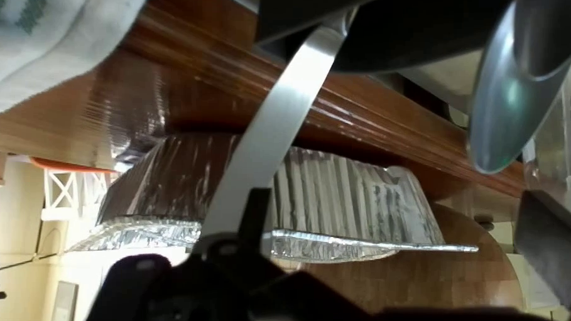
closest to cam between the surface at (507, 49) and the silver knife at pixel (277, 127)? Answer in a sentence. For the surface at (507, 49) versus the silver knife at pixel (277, 127), closer to the camera is the surface at (507, 49).
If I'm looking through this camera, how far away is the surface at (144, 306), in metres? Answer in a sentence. The surface at (144, 306) appears at a camera distance of 0.096 m.
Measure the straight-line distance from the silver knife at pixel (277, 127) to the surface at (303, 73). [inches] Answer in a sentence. The straight-line distance between the silver knife at pixel (277, 127) and the surface at (303, 73) is 1.0 in.
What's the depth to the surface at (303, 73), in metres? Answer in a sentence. The camera sees the surface at (303, 73) at a depth of 0.184 m.
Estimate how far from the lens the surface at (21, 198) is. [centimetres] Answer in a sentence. The surface at (21, 198) lies at roughly 361.9 cm from the camera.
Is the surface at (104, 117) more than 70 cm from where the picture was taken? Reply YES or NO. NO
